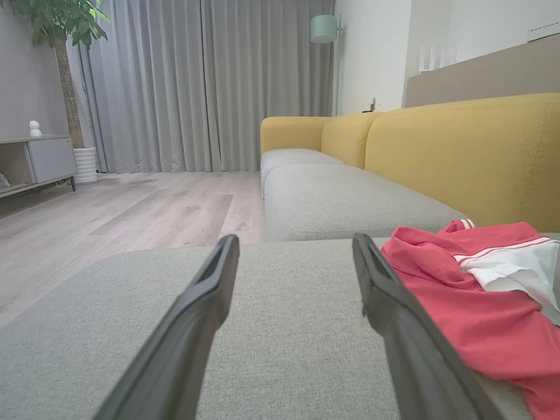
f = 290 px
Question: What depth would a depth sensor at the camera report for the spot at <213, 122> (metres)? Return JSON.
Answer: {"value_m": 3.77}

Question: Is the spot at <268, 24> nearer than 2 m to the camera or not? Return JSON.
Answer: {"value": false}

Question: Given the spot at <399, 137> and the spot at <136, 73>, return the one farther from the camera. Return JSON.
Answer: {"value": "spot at <136, 73>"}

Question: I want to know how far the spot at <168, 29> is from the camera. (Unit: metres) Return JSON.
Answer: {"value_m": 3.45}

Question: The spot at <62, 270> is how far from the camera (metres)? Return JSON.
Answer: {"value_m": 1.22}

Question: Find the distance between the spot at <87, 151> and the camera. (Unit: metres) Return JSON.
Answer: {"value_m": 3.01}

